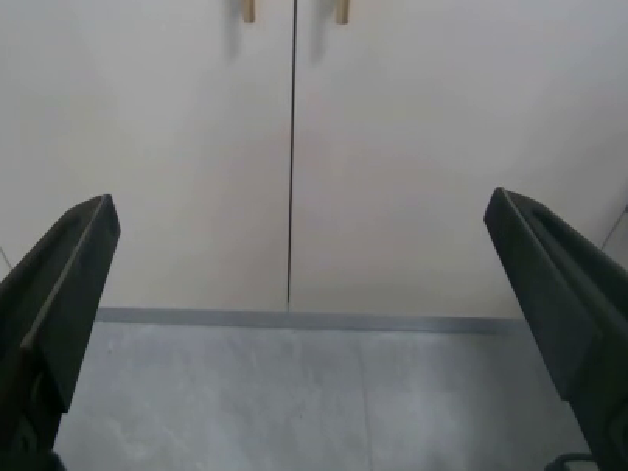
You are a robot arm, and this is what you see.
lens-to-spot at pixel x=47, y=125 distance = 0.526 metres
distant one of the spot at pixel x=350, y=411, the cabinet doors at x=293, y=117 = the spot at pixel x=350, y=411
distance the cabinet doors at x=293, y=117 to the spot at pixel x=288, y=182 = 0.086 metres
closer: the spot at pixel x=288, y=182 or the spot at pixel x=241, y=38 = the spot at pixel x=241, y=38
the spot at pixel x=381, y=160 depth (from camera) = 0.572 metres
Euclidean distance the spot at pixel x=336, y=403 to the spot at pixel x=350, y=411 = 0.024 metres
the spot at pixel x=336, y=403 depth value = 0.783 metres
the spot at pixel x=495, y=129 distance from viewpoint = 0.548 metres
